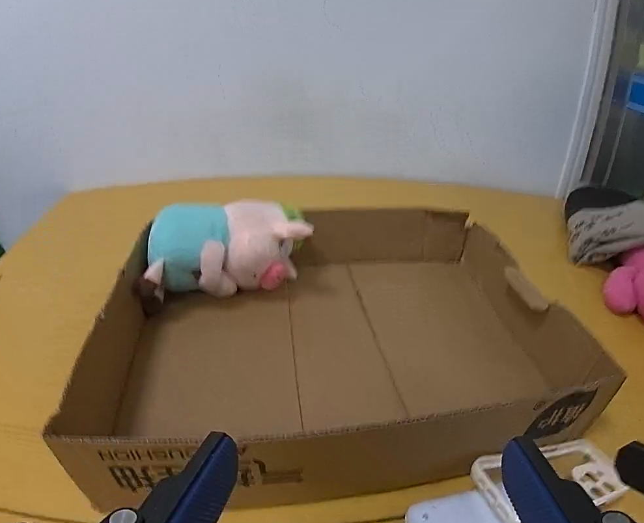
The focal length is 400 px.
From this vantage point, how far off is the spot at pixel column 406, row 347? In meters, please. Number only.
0.397

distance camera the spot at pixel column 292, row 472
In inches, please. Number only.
8.6

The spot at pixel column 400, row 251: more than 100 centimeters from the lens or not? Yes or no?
No.

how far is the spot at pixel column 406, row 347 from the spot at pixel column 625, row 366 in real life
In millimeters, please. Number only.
291

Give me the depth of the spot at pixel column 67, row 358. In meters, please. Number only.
0.367

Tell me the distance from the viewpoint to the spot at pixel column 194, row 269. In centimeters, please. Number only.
41.1

